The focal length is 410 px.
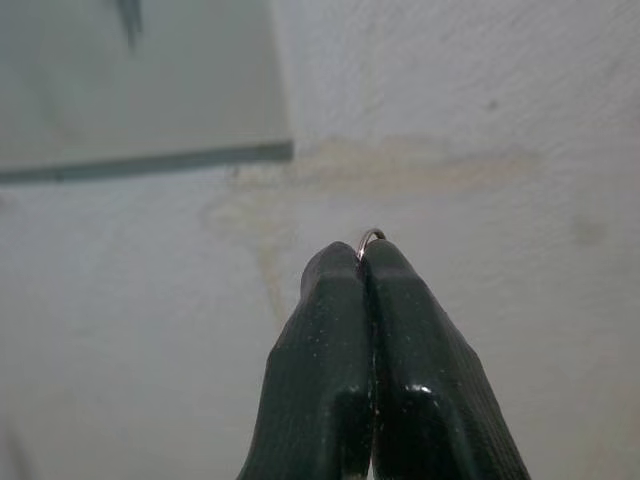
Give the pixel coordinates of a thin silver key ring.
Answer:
(371, 235)

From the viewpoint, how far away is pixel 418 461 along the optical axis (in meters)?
0.06

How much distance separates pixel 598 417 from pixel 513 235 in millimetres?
154

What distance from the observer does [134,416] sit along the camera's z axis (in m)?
0.36

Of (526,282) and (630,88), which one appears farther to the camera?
(526,282)

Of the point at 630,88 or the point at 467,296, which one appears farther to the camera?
the point at 467,296

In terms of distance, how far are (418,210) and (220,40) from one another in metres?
0.14

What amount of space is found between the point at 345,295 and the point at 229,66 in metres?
0.17

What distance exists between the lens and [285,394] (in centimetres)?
5.8

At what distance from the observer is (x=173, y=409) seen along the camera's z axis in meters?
0.35

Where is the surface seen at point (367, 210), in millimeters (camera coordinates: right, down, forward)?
(29, -14, 234)

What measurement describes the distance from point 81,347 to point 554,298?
13.68 inches

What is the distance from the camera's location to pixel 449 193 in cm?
22.2

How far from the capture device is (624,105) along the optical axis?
18.7cm

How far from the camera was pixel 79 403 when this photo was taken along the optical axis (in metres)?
0.37

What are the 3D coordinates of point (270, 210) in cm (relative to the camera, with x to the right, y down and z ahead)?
(-2.8, -1.4, 24.5)

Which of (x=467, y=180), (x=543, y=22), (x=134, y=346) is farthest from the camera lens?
(x=134, y=346)

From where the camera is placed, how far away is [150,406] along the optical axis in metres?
0.35
